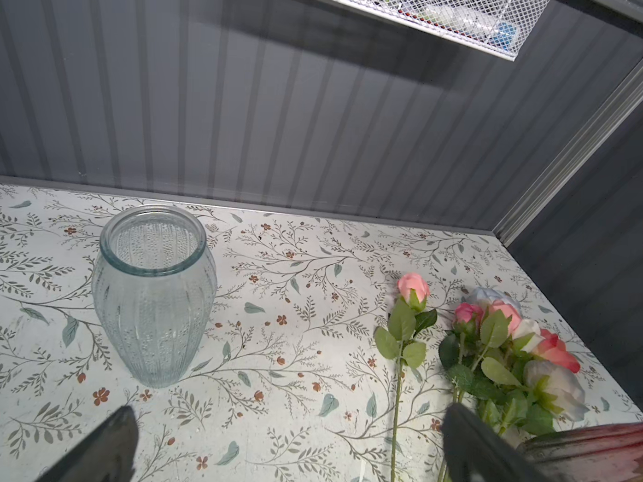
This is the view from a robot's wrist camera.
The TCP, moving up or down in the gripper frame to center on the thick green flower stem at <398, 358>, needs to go 26 centimetres down.
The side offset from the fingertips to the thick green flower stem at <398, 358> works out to 16 centimetres right.
